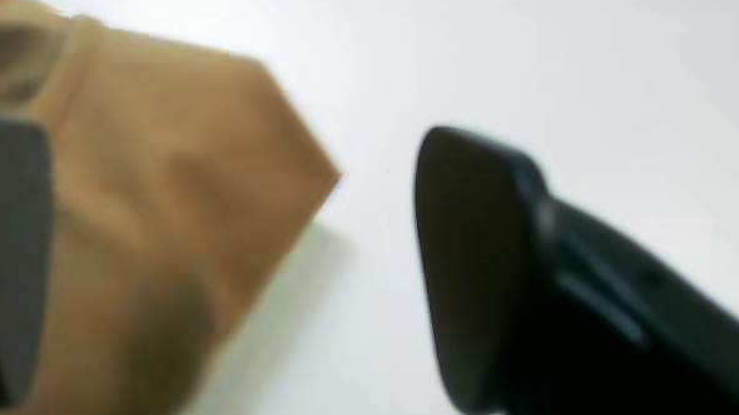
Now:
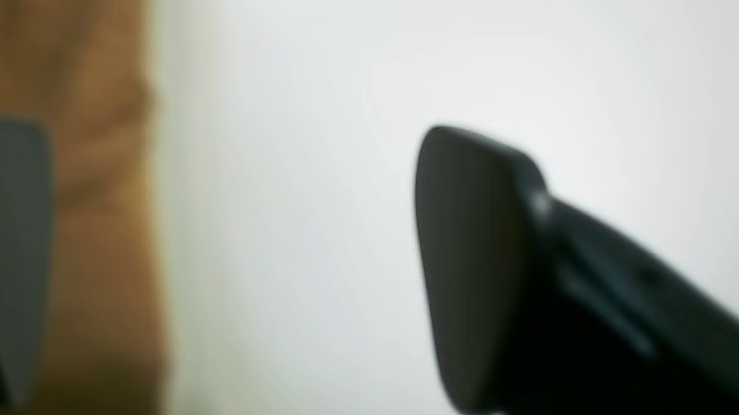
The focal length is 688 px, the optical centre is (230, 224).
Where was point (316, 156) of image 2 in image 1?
hidden
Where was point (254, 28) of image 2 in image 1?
[642, 207]
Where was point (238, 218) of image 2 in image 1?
hidden
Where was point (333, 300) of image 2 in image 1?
out of view
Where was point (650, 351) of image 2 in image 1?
on the gripper
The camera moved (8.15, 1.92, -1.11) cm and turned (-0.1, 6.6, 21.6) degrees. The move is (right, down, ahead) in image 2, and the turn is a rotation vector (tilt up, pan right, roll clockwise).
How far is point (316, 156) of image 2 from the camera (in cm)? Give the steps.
In image 1: hidden, so can't triangulate
Depth by eye ≈ 21.4 cm
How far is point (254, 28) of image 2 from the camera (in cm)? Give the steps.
In image 1: (642, 207)
Lens distortion: small
With the camera's turn undone = (642, 207) rotated by (0.1, -6.6, -21.6) degrees = (510, 79)
Parallax in x = 510 - 254 = 256 px
Pixels from centre = 510 - 230 = 280 px
Depth = (focal length · move right - pixels from centre · move ahead) / parallax = (688 · 8.15 - 280 · (-1.11)) / 256 = (5607.2 - (-310.8)) / 256 = 5918 / 256 = 23.1 cm
